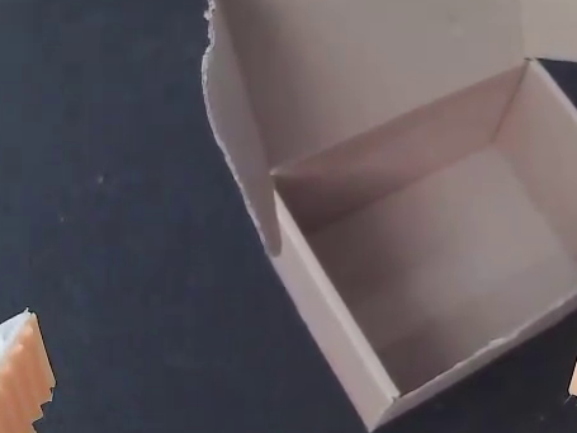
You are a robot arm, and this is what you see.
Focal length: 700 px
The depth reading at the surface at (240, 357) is three hundred ninety-one millimetres.
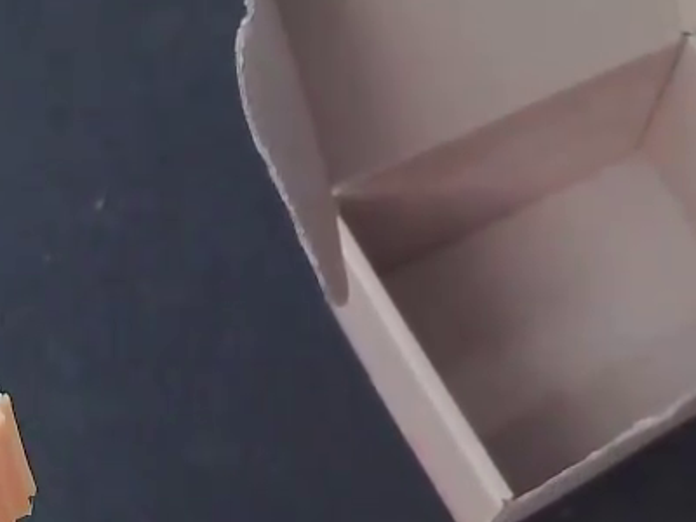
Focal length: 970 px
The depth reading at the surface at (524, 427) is three hundred ninety millimetres.
